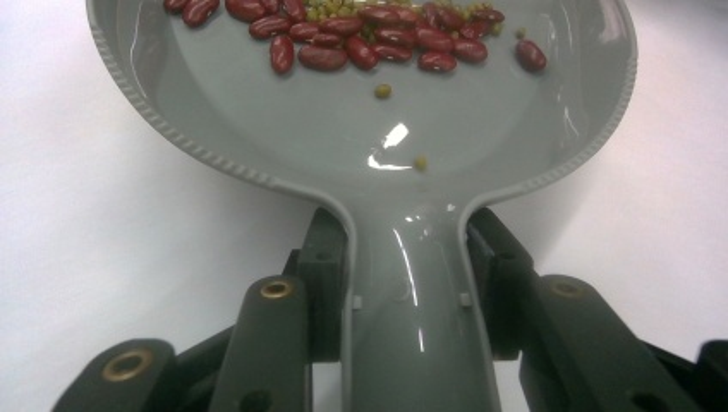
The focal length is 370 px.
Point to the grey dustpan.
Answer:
(361,155)

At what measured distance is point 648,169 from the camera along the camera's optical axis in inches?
7.48

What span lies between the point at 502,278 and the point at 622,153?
0.17 meters

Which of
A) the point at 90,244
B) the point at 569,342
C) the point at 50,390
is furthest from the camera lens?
the point at 90,244

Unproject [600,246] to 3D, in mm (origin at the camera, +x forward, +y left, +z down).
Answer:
(162, -103, 18)

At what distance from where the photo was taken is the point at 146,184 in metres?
0.15

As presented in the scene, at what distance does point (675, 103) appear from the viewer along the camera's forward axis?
0.22 meters

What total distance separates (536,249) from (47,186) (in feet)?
0.65

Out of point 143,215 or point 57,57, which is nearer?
point 143,215

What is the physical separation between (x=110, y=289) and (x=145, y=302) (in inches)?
0.53

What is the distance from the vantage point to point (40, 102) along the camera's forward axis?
0.537ft

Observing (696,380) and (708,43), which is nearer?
(696,380)

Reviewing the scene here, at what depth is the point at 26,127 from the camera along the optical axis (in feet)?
0.51

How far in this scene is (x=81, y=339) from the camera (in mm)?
119

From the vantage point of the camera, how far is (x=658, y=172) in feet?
0.62

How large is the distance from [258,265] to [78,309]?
6.0 centimetres

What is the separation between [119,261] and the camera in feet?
0.44

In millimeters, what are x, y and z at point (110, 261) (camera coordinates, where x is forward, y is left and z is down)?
(133, 91, 20)
